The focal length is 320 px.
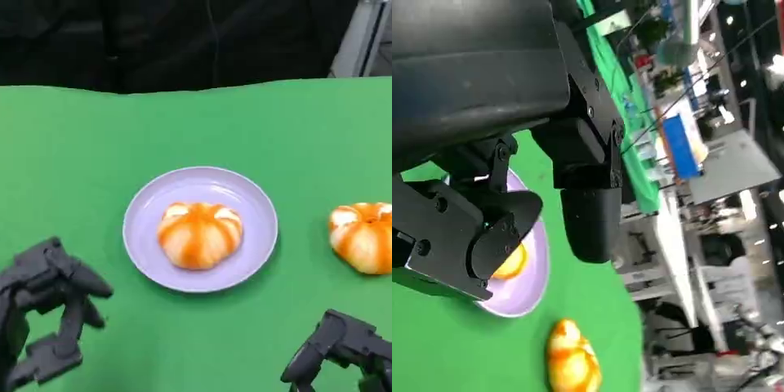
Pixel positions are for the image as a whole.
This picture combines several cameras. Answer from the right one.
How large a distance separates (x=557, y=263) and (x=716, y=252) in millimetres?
3233

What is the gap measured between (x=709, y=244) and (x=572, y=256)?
124.89 inches

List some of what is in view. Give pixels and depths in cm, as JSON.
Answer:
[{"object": "loose bread", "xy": [572, 361], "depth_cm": 41.4}, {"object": "plate", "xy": [532, 279], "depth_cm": 43.0}]

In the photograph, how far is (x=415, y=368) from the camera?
253mm

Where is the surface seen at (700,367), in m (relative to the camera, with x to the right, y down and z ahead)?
(0.837, 1.283, 2.406)

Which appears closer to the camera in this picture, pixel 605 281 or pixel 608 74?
pixel 605 281

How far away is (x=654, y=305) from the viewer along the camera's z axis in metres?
3.210

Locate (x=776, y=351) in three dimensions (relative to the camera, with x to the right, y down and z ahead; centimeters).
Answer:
(111.4, 92.2, 191.4)

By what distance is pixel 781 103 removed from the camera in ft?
15.634

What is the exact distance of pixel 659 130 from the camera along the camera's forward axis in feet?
3.931

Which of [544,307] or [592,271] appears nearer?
[544,307]

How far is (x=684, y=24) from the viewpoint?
1.565 meters

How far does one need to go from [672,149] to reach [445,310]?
3.347 ft

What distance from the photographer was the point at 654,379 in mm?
2565

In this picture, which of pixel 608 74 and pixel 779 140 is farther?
pixel 779 140

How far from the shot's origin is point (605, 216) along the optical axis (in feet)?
0.482

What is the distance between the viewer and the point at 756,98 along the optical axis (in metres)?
4.869

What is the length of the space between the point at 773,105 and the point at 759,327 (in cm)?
385.6
